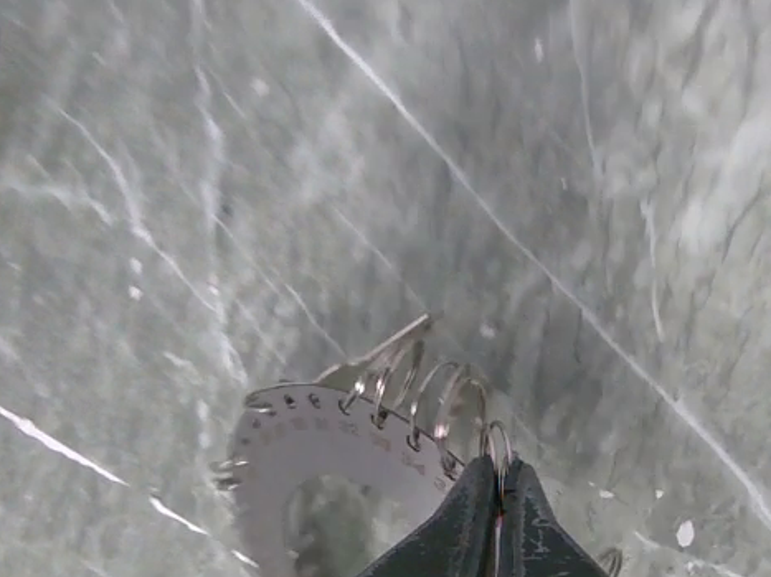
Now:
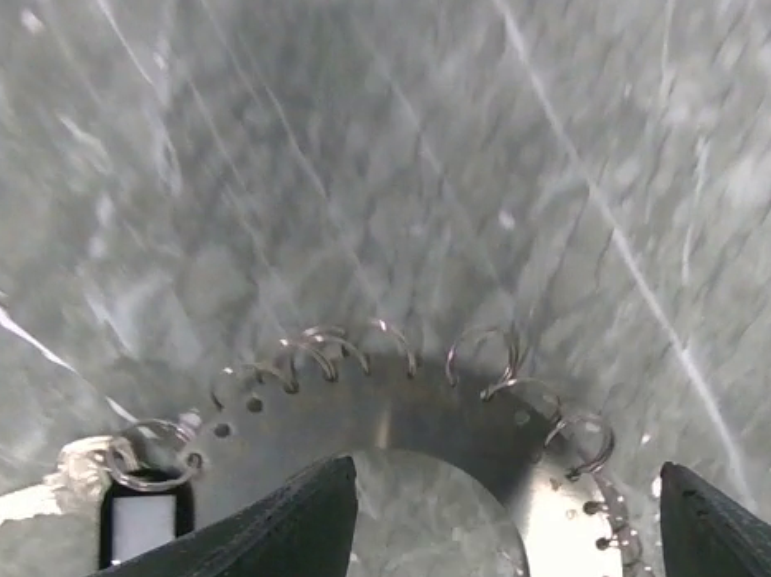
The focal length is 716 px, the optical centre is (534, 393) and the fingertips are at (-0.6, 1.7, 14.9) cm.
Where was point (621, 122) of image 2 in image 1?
[565, 212]
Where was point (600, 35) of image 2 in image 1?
[528, 143]
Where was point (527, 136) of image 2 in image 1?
[487, 252]
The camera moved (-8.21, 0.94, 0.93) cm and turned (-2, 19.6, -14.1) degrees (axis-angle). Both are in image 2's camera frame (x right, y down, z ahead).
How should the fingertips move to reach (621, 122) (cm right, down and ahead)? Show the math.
Match in image 1: (565, 212)
Lens distortion: small
Corrected for the turn = (565, 212) rotated by (2, -19.6, 14.1) degrees = (365, 161)
Parallax in x = 365 - 621 = -256 px
Pixels from centre = 365 - 534 = -169 px
Depth = (focal length * move right - pixels from centre * move ahead) / parallax = (716 * (-8.21) - (-169) * 0.93) / (-256) = (-5878.36 - (-157.17)) / (-256) = -5721.19 / (-256) = 22.3 cm
Right of the camera = (x - centre x) * depth / focal length = (621 - 534) * 22.3 / 716 = 2.7 cm
Down from the camera = (y - centre y) * depth / focal length = (122 - 393) * 22.3 / 716 = -8.4 cm
From the fingertips = (right, down, depth) - fingertips = (2.7, -8.4, 22.3) - (-0.6, 1.7, 14.9) = (3.3, -10.1, 7.4) cm
If I closed now, would that point be between the fingertips? no
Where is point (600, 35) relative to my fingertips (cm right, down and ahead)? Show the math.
Match in image 1: (528, 143)
Lens distortion: small
Corrected for the turn = (528, 143) rotated by (2, -19.6, 14.1) degrees = (344, 77)
Parallax in x = 344 - 600 = -256 px
Pixels from centre = 344 - 534 = -190 px
Depth = (focal length * move right - pixels from centre * move ahead) / parallax = (716 * (-8.21) - (-190) * 0.93) / (-256) = (-5878.36 - (-176.7)) / (-256) = -5701.66 / (-256) = 22.3 cm
Right of the camera ~ 2.1 cm
Down from the camera ~ -11.3 cm
From the fingertips = (right, down, depth) - fingertips = (2.1, -11.3, 22.3) - (-0.6, 1.7, 14.9) = (2.7, -13.0, 7.4) cm
If I closed now, would that point be between the fingertips? no
